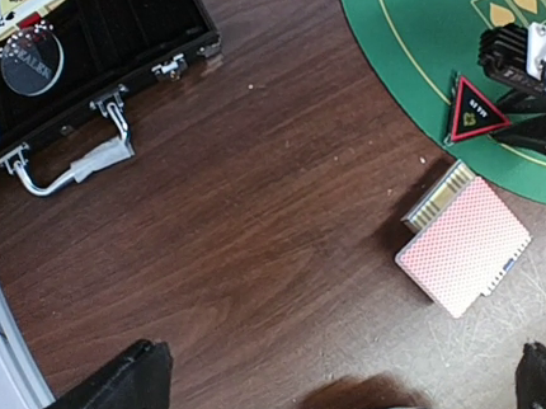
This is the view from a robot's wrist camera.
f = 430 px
Prompt: What is the Euclidean distance from the gripper fingertips to the marker at (476, 112) (centimetres)? A rough figure will do. Say it as you would aloud.
Response: Thirty centimetres.

